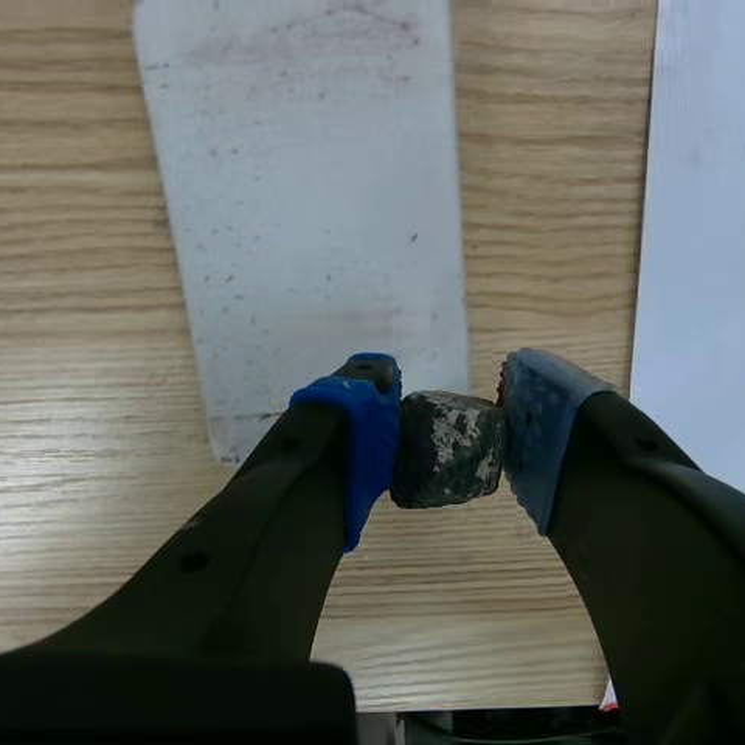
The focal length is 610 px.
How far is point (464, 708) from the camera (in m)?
0.181
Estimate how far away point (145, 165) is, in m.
0.133
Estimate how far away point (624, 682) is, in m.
0.099
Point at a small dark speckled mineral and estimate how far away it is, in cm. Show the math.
Pixel: (449, 464)
Edge pixels: (442, 504), (456, 395)
Apparent size = √((456 − 442)² + (504 − 395)²) = 110 px
Real size ≈ 2.3 cm
Distance from the camera = focal length × real size ÷ apparent size = 610 × 2.3 ÷ 110 = 12.8 cm
